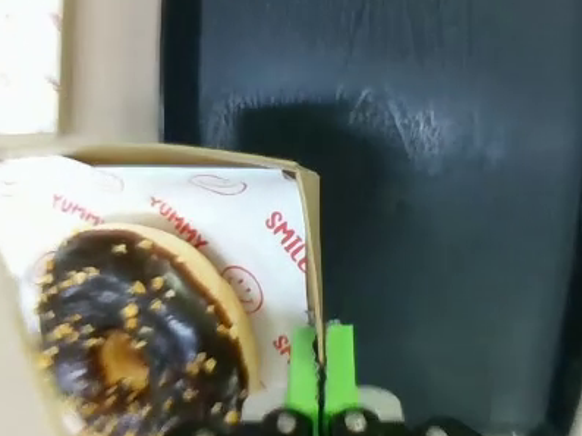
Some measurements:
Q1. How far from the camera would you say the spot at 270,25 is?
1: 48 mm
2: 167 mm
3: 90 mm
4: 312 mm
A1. 4: 312 mm

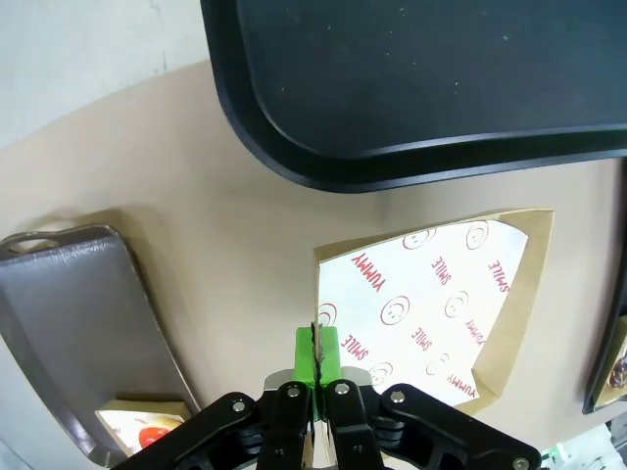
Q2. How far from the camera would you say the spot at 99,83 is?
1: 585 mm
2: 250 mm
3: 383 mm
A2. 2: 250 mm

